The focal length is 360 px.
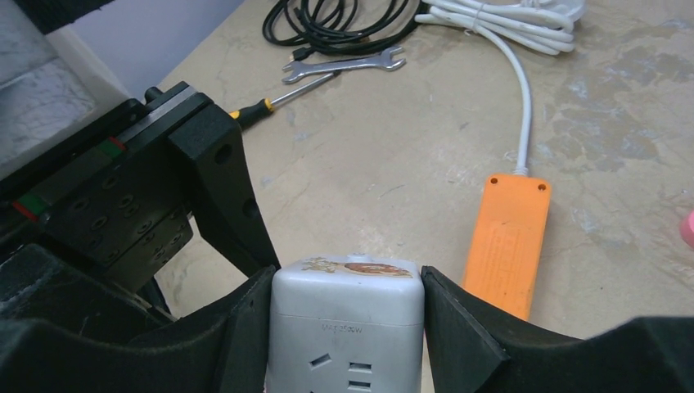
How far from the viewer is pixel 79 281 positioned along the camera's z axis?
0.095 metres

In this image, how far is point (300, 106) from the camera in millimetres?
454

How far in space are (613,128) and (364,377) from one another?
0.314 meters

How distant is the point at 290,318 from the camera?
12.3cm

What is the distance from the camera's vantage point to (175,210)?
0.489ft

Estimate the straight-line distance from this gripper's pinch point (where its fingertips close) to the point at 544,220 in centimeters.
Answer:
18.9

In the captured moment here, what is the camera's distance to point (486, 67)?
1.237 ft

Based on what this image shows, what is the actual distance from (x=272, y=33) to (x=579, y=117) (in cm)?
42.6

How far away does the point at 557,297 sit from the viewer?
10.70 inches

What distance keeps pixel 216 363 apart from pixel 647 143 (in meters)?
0.359

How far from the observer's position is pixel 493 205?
287 mm

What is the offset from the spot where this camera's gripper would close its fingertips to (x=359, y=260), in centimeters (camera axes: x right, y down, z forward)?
(0.5, 0.0, 0.6)

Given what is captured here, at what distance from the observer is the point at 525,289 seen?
9.98 inches

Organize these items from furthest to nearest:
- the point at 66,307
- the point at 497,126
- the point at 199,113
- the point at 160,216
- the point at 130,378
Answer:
the point at 497,126 → the point at 160,216 → the point at 199,113 → the point at 66,307 → the point at 130,378

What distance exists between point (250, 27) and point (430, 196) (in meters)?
0.430

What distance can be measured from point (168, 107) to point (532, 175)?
0.297 metres

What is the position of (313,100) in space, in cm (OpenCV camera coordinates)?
(-5.0, -12.8, 45.2)

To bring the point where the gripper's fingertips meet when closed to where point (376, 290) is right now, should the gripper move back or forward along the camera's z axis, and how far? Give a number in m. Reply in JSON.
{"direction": "back", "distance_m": 0.027}

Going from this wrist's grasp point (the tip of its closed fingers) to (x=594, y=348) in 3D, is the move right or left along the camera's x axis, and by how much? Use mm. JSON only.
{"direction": "right", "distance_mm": 30}

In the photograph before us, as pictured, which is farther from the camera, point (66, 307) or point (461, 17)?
point (461, 17)

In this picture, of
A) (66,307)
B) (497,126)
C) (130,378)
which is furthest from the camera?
(497,126)

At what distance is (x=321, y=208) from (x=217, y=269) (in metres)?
0.140

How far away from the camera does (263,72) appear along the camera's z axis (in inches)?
20.06

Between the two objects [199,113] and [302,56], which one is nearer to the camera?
[199,113]

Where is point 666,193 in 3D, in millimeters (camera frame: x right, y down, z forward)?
(244, -6, 273)

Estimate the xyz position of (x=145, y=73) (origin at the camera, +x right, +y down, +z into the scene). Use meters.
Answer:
(-0.355, -0.218, 0.599)

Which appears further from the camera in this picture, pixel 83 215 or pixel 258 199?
pixel 258 199
